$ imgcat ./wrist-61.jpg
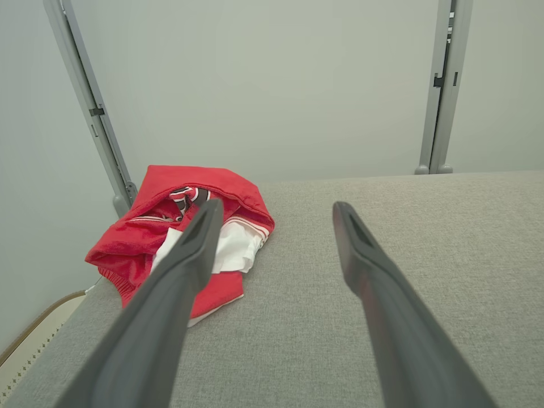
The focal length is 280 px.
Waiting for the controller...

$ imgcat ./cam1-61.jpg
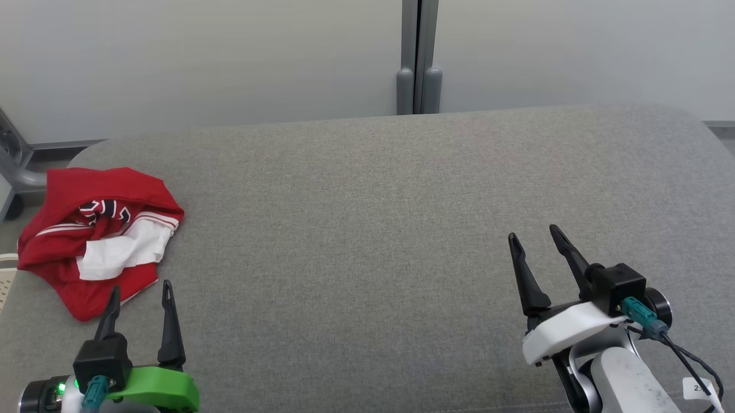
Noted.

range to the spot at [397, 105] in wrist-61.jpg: 30.0 inches
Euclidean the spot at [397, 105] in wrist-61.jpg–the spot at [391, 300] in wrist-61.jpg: 32.3 inches
